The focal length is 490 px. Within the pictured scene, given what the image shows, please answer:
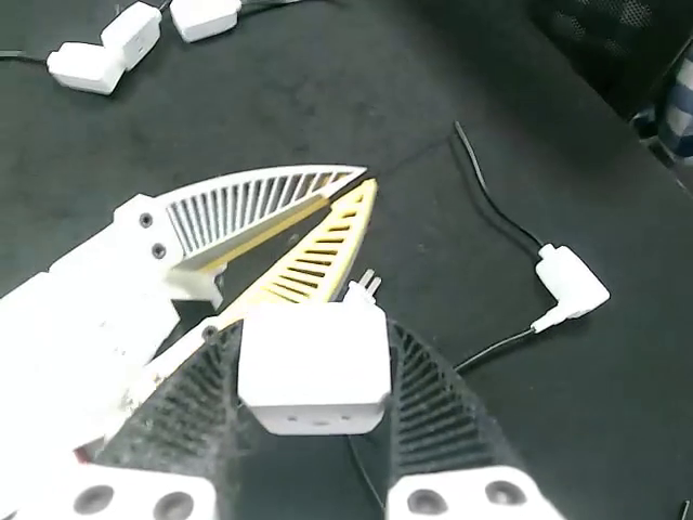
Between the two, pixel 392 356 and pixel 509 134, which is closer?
pixel 392 356

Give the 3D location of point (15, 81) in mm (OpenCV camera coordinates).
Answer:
(-260, -137, 395)

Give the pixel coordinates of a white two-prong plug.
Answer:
(358,294)

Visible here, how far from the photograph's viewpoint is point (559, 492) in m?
0.34

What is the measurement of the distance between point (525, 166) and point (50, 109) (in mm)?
390

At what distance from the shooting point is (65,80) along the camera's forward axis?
0.39 metres

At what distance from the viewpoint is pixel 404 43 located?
44.9cm

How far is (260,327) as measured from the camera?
4.42 inches

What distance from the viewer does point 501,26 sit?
470 millimetres

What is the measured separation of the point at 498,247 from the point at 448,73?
0.552ft

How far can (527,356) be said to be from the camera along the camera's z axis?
365 millimetres

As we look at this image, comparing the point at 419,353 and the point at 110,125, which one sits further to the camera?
the point at 110,125

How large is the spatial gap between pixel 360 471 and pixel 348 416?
0.24 meters

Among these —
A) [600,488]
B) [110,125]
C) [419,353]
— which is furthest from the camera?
[110,125]

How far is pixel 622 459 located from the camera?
1.145ft

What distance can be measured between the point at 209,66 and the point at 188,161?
9.2cm

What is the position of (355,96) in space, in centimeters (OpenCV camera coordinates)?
(1.3, -13.5, 42.5)

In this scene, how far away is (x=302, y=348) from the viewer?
0.11 m
